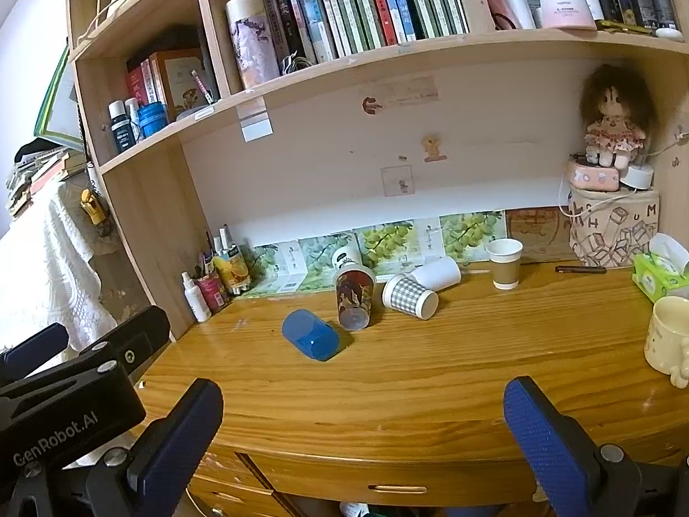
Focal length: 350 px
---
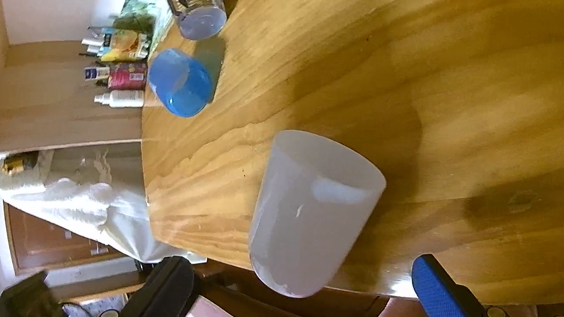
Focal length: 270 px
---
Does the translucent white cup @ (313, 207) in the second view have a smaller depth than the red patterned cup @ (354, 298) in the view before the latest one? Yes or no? Yes.
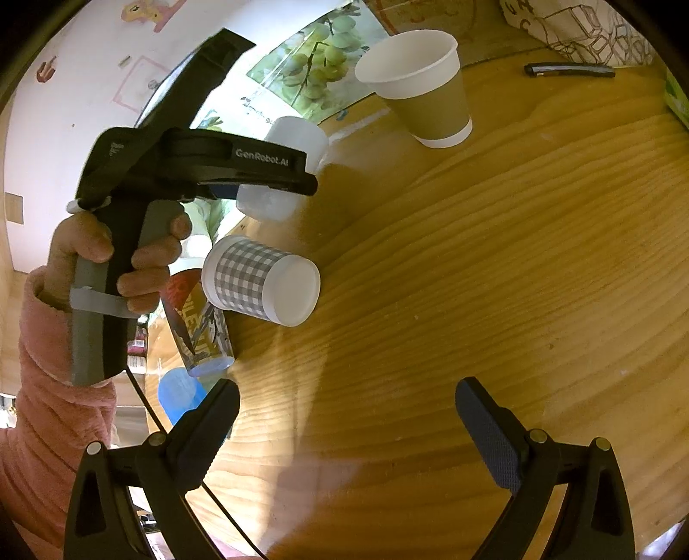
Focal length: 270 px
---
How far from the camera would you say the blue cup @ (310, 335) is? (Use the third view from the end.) 570 millimetres.
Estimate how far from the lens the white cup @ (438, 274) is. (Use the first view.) 673 millimetres.
